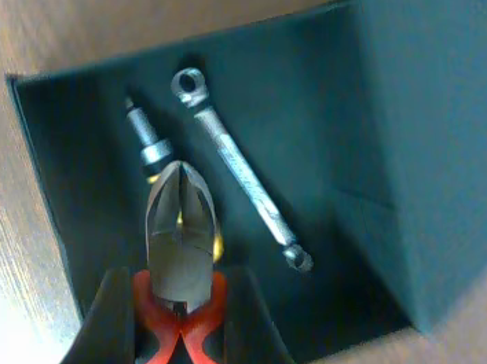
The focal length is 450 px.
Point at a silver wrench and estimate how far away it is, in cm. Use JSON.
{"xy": [187, 83], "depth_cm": 29.9}
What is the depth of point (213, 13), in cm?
30.4
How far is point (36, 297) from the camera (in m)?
0.302
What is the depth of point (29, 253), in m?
0.299
